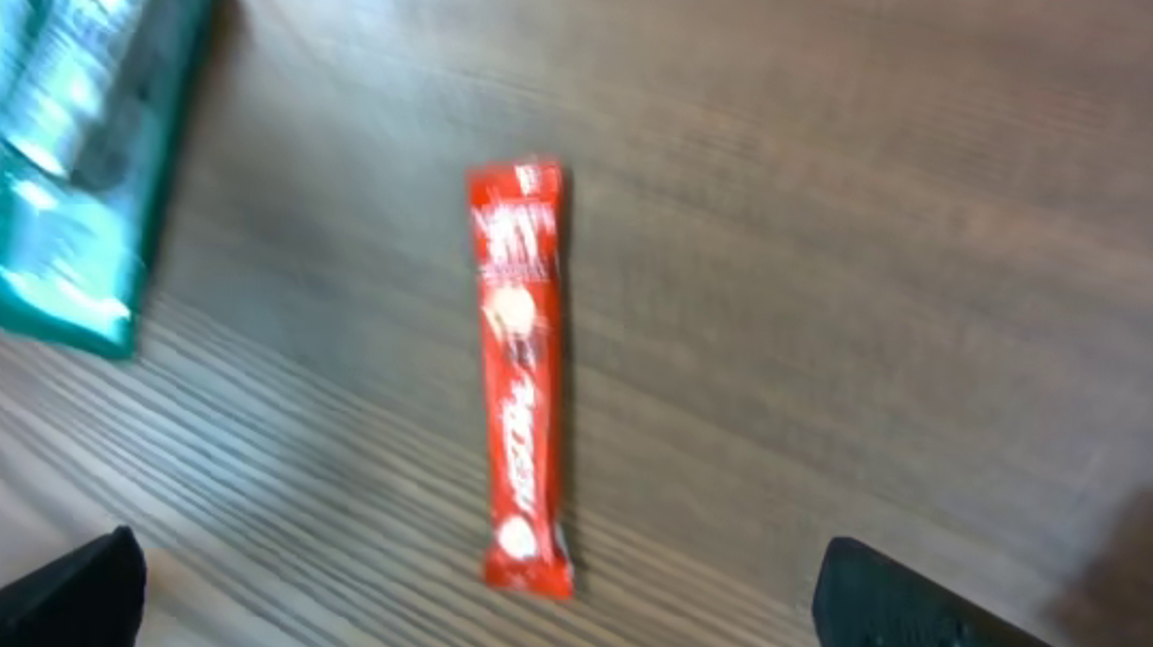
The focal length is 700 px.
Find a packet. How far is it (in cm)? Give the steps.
Location: (513, 188)
Opposite edges: (515, 164), (526, 590)
Apparent size = √((526 − 515)² + (590 − 164)²) = 426 px
Real size ≈ 15.2 cm
Distance = focal length × real size ÷ apparent size = 700 × 15.2 ÷ 426 = 25.0 cm
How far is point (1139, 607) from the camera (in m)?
0.20
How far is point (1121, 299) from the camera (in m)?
0.20
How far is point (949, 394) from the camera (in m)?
0.21
